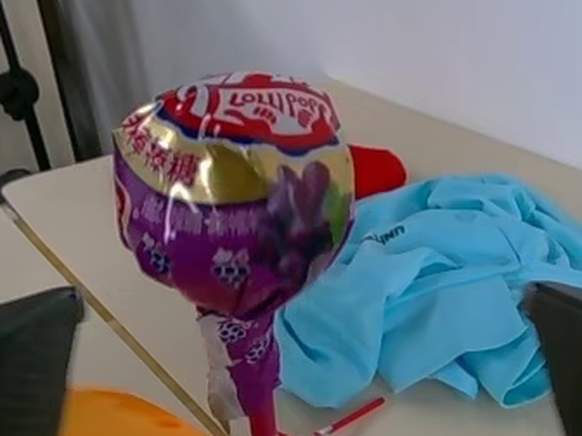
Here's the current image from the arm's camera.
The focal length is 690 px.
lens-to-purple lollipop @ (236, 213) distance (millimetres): 115
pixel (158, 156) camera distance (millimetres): 119
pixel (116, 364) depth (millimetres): 436
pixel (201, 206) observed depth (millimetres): 116
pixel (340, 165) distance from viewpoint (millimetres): 123
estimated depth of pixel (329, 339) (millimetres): 404
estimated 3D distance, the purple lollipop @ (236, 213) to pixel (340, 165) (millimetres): 21
